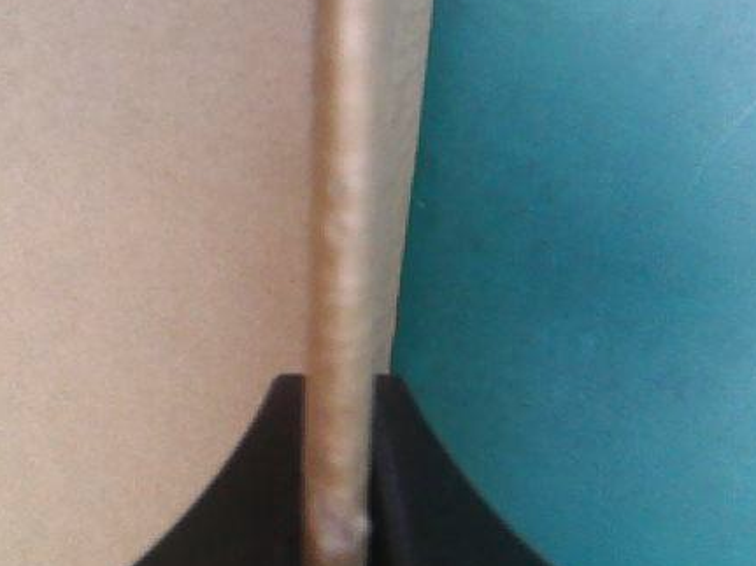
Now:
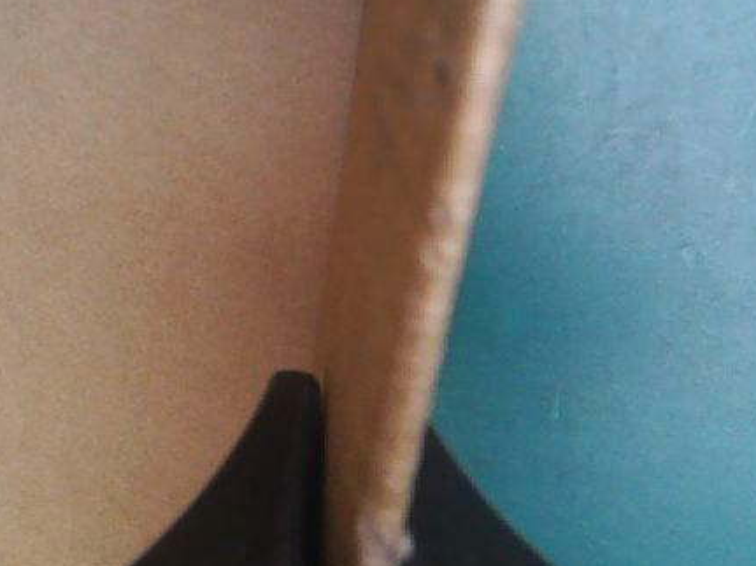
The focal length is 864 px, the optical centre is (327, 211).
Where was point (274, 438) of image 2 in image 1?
on the gripper
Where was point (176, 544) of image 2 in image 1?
on the gripper
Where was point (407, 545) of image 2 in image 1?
on the gripper
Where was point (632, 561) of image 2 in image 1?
out of view
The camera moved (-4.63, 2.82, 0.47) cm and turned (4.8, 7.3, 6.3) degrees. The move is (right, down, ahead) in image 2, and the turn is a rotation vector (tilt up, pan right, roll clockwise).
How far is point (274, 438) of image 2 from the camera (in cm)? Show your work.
In image 1: it moves with the camera, so can't triangulate
Depth by eye ~ 9.8 cm
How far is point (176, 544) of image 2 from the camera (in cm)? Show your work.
In image 1: it moves with the camera, so can't triangulate
Depth by eye ~ 7.8 cm
